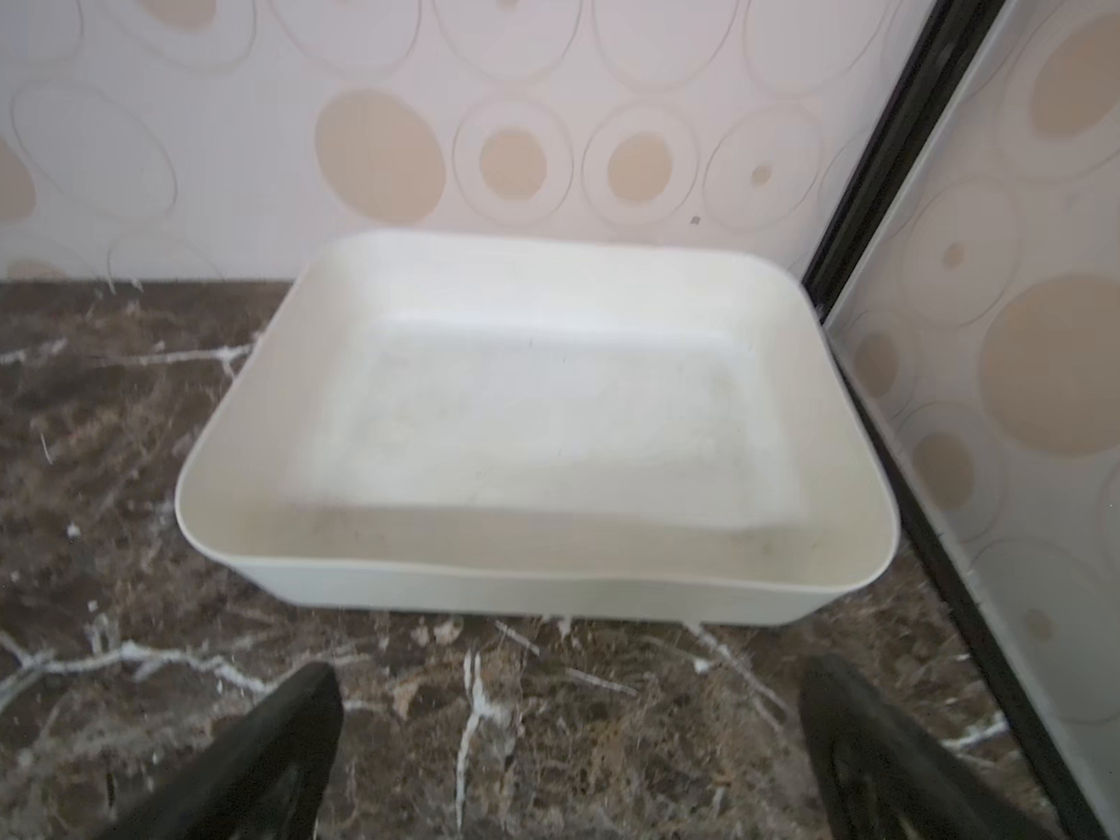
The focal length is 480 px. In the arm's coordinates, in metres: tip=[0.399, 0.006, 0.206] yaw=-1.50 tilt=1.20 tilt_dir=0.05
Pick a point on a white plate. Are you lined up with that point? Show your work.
White plate: pixel (541, 427)
Going straight down, the gripper lands at: (555, 794)
Error right in the image ≈ -0.012 m
Error up in the image ≈ 0.208 m
Image right, in the arm's axes = (cos(yaw), sin(yaw)) = (cos(-1.50), sin(-1.50)) = (0.071, -0.997)
Image up, in the arm's axes = (-sin(yaw), cos(yaw)) = (0.997, 0.071)
Move = error right * image right + error up * image up = -0.012 * (0.071, -0.997) + 0.208 * (0.997, 0.071) = (0.207, 0.027) m
New position = tip + move = (0.399, 0.006) + (0.207, 0.027) = (0.606, 0.033) m
Length of the move = sqrt(0.207^2 + 0.027^2) = 0.209 m
Lined up (within 0.02 m)? 0.209 >= 0.02, so no
